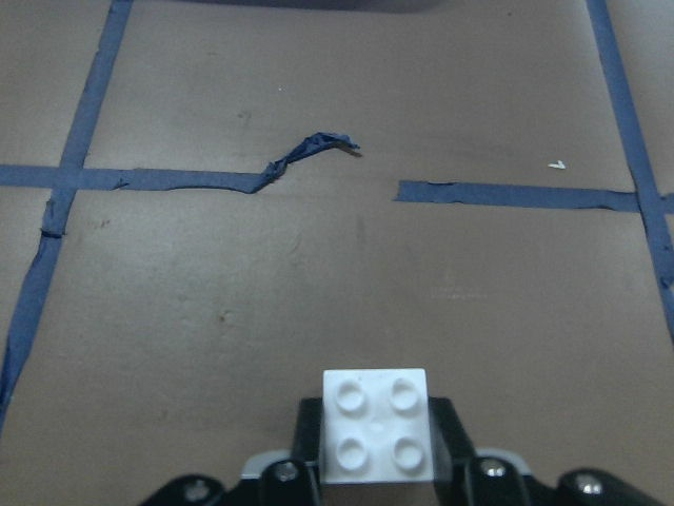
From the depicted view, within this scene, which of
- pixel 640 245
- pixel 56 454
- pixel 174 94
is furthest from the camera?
pixel 174 94

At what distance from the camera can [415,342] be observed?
17.7 centimetres

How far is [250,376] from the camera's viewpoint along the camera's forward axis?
0.170 meters

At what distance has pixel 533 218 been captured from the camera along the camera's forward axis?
0.198 m

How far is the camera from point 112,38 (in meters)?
0.233

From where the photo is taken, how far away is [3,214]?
0.193m

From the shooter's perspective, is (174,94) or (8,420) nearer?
(8,420)

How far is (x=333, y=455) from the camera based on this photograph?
141 millimetres

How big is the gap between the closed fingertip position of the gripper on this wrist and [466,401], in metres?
0.034

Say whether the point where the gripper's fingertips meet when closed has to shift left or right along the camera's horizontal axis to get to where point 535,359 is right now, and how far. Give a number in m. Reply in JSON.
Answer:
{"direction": "right", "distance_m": 0.058}

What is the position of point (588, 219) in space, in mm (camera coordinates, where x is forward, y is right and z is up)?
(199, 101, 14)

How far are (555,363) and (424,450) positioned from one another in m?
0.065

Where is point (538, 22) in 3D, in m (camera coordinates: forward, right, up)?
(0.244, 0.100, 0.115)

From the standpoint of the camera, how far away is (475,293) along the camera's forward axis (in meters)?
0.185

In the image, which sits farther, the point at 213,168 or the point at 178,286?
the point at 213,168

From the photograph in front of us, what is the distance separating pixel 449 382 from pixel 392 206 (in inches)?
2.83

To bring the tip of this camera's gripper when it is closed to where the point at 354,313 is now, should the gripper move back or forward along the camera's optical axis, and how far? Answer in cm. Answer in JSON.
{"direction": "forward", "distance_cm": 2.0}

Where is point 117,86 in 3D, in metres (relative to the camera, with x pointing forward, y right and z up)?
(0.221, -0.100, 0.075)

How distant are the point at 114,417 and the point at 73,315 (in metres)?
0.041

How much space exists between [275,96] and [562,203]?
0.132 m

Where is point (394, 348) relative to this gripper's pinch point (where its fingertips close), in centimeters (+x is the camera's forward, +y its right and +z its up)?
(1.6, 0.8, 2.3)

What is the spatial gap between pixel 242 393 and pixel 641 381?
14.1cm

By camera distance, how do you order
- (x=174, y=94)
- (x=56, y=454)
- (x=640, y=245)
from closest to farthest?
(x=56, y=454) → (x=640, y=245) → (x=174, y=94)

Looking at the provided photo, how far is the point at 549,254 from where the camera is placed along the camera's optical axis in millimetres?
192

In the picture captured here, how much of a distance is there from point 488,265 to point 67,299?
6.23 inches

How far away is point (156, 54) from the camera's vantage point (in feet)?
0.753
